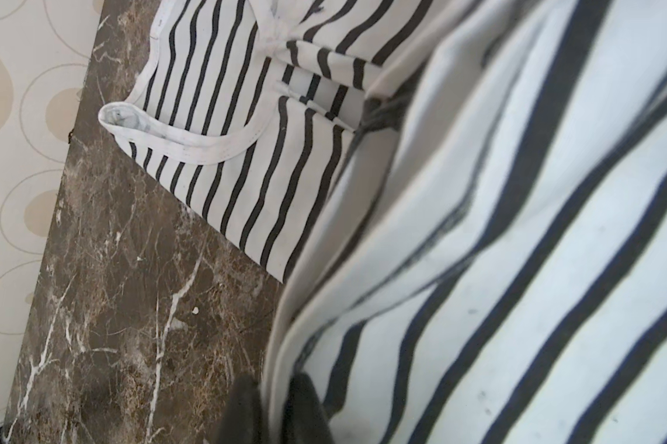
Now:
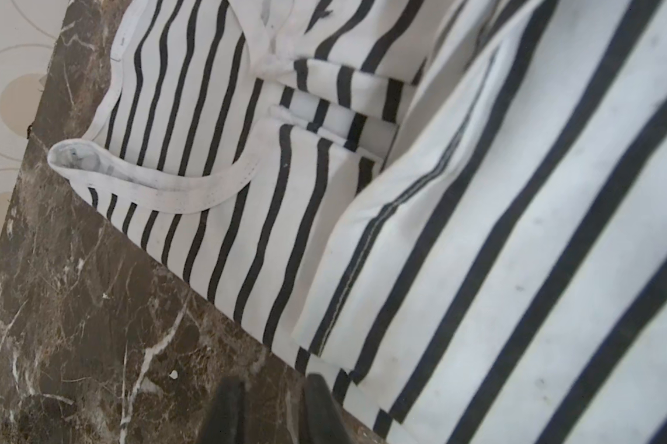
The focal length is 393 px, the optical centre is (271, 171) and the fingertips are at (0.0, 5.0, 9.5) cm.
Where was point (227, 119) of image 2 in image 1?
[241, 90]
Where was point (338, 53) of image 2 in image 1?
[320, 38]
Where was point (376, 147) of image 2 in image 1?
[349, 118]
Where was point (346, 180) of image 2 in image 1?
[324, 141]
